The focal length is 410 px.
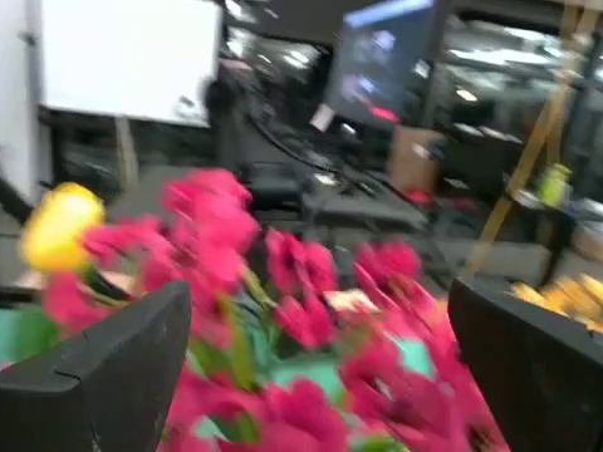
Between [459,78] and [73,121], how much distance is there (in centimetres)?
311.8

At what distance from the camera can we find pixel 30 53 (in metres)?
2.652

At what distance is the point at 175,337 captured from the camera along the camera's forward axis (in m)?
0.091

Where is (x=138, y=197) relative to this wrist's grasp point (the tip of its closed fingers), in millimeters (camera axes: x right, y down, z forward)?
(-442, -94, 965)

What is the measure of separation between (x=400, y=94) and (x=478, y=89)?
116.39 inches

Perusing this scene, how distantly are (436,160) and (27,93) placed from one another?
2728 mm

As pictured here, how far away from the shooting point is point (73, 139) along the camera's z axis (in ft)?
10.139

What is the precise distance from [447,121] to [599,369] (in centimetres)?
379.4

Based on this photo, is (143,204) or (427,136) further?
(427,136)

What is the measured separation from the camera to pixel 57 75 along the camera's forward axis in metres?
2.723

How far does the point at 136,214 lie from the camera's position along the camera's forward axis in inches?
37.67

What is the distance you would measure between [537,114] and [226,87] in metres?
3.796

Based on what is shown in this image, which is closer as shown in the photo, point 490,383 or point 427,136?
point 490,383

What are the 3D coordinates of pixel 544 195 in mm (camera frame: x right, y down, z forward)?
(1558, -197, 2637)

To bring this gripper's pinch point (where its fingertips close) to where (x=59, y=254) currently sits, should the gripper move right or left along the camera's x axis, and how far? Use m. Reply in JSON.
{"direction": "left", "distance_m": 0.129}

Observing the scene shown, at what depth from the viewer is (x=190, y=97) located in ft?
9.684

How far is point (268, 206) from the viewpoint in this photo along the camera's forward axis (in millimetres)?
487

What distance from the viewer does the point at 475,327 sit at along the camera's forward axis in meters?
0.095

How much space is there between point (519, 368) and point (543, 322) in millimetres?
10

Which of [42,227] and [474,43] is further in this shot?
[474,43]

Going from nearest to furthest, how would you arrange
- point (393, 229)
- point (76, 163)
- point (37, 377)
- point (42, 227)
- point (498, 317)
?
point (37, 377)
point (498, 317)
point (42, 227)
point (393, 229)
point (76, 163)

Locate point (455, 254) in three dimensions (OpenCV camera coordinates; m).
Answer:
(1.260, 0.232, 3.367)

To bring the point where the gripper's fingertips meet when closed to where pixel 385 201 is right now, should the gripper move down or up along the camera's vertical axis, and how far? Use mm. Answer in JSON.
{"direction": "up", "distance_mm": 85}

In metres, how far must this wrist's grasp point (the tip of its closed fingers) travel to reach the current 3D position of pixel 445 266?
3.304

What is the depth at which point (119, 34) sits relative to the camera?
2719 mm

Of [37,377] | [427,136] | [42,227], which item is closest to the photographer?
[37,377]

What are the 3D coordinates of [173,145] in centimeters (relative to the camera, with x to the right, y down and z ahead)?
(-98.6, -62.7, 311.8)
